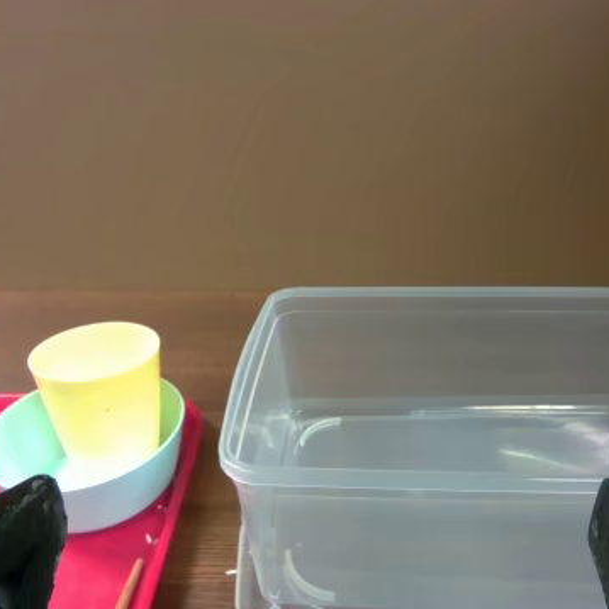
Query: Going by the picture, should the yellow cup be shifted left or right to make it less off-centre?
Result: right
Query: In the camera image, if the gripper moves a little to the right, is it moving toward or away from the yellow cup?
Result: away from
